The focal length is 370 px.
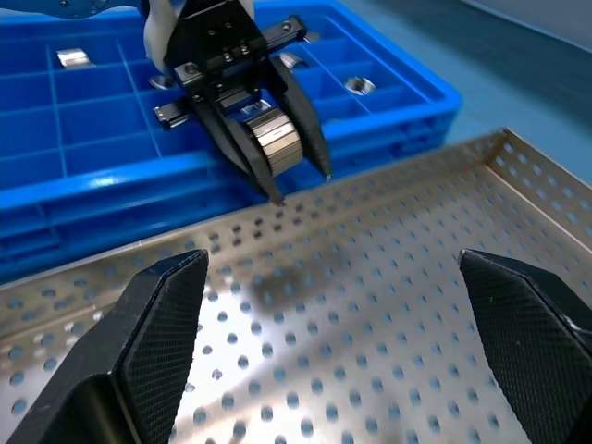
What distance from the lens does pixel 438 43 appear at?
51.8cm

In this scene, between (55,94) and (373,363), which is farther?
(55,94)

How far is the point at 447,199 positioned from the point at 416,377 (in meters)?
0.158

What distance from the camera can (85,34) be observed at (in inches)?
13.09

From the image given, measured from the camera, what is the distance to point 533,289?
7.2 cm

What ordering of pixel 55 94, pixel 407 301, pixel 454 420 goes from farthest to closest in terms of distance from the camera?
pixel 55 94
pixel 407 301
pixel 454 420

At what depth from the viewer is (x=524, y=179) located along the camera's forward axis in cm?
31.2

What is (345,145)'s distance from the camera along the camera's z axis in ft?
0.861

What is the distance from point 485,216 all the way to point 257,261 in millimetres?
190

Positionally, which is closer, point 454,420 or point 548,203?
point 454,420

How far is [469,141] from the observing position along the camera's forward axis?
11.74 inches

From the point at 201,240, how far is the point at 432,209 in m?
0.185

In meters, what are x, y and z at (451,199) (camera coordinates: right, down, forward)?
(0.134, -0.020, 0.303)

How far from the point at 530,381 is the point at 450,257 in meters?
0.203

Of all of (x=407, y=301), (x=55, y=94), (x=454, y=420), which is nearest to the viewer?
(x=454, y=420)

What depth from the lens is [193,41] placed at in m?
0.199

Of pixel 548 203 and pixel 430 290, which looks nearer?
pixel 430 290

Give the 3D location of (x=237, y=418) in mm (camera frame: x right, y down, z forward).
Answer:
(-27, 98, 181)

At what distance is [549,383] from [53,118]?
12.67 inches

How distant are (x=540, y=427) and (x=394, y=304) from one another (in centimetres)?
16.6

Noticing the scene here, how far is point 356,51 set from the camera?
1.251 feet

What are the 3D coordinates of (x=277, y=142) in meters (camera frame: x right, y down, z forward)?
(-0.008, -0.045, 0.206)

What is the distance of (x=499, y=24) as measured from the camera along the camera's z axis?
59.4cm
